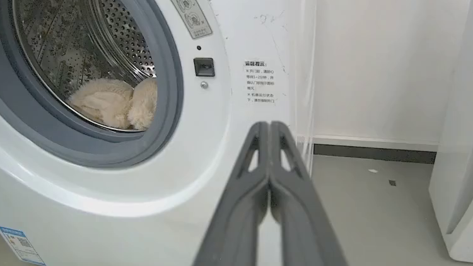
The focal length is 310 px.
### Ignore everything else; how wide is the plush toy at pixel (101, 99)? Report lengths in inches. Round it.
3 in

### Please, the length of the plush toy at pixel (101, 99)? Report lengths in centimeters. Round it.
12 cm

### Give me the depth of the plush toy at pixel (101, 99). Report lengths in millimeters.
569 mm

